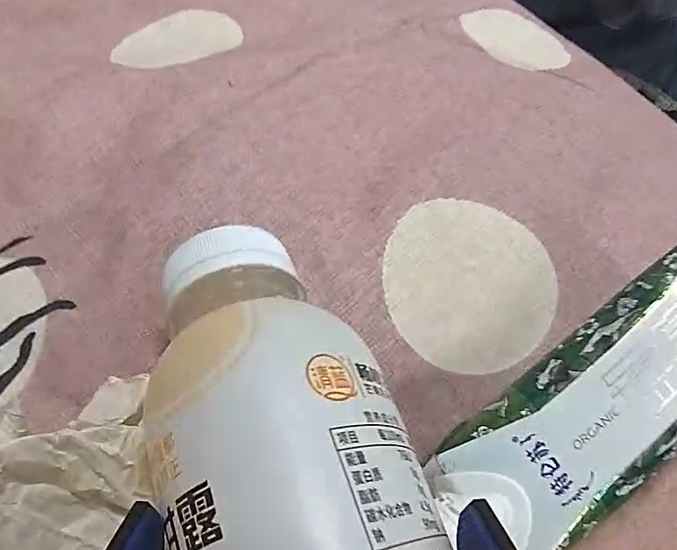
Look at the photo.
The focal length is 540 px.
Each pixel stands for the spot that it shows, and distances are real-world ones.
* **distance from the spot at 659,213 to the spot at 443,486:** 182 mm.
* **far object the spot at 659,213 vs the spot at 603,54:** The spot at 603,54.
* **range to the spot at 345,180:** 212 mm.
